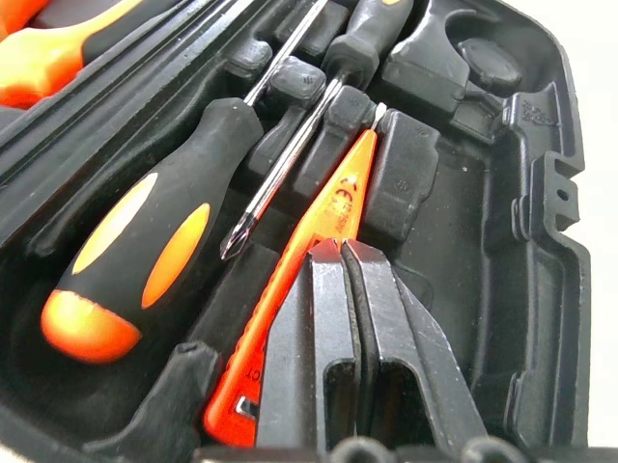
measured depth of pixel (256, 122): 123mm
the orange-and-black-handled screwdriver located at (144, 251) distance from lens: 89mm
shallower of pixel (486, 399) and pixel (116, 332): pixel (116, 332)
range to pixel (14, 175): 89mm
